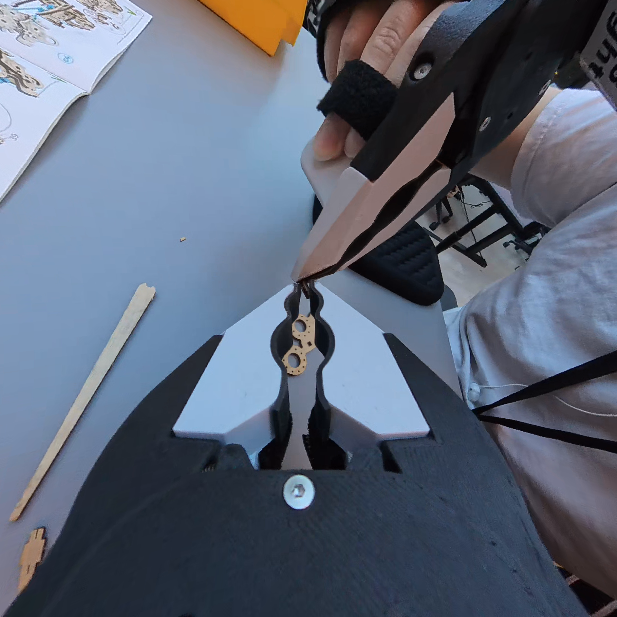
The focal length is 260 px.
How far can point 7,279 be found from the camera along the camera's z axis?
119 millimetres

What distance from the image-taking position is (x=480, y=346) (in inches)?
12.50

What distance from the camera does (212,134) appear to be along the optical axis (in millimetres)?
235

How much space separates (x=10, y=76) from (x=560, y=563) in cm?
56.6

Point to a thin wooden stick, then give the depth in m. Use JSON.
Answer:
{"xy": [84, 392], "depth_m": 0.115}

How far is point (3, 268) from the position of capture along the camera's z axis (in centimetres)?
12.0

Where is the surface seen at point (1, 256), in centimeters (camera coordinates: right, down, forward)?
(-14.2, -2.4, 12.1)

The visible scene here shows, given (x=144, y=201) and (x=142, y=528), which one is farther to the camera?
(x=144, y=201)

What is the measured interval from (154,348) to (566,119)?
1.357ft

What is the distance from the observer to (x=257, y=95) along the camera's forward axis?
1.000 ft

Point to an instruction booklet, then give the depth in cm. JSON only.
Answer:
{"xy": [43, 62], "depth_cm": 17.2}

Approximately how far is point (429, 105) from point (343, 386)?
10.3 centimetres

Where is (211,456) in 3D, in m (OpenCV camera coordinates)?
(-0.022, 0.034, 0.060)

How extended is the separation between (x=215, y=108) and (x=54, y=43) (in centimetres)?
11.3

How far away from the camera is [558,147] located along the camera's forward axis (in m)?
0.267

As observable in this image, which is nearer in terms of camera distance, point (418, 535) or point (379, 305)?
point (418, 535)

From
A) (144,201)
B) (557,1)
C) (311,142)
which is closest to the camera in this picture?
(557,1)

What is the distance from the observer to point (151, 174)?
184mm

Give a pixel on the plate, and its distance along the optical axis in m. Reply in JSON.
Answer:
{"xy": [304, 340], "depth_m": 0.193}

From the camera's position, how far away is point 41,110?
0.153 meters
